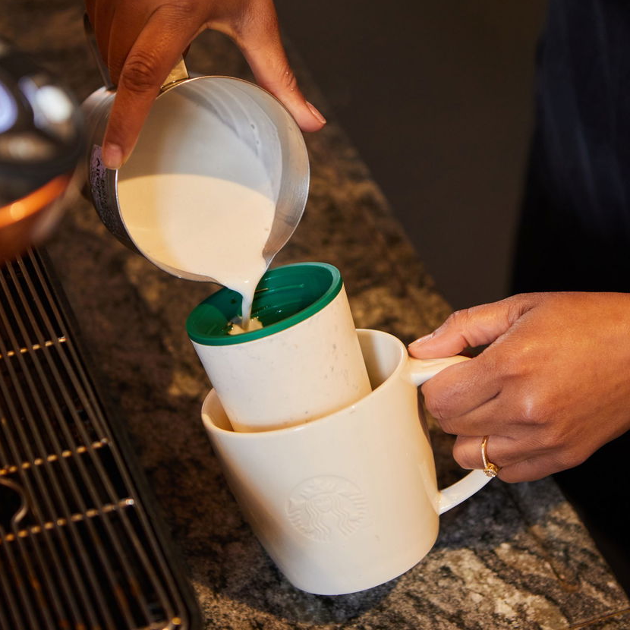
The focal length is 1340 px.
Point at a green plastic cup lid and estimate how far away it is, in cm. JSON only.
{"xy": [267, 303], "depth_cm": 67.7}
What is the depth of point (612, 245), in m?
0.865
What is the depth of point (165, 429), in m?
0.736
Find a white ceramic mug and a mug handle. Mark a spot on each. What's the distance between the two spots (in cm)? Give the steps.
White ceramic mug: at (344, 480), depth ≈ 59.6 cm
Mug handle: at (474, 475), depth ≈ 64.2 cm
Offset across the image ≈ 6.5 cm
Depth offset = 64.2 − 59.6 = 4.6 cm
Straight-line distance = √(offset across the image² + depth offset²) = √(6.5² + 4.6²) = 8.0 cm
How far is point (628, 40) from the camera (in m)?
0.781
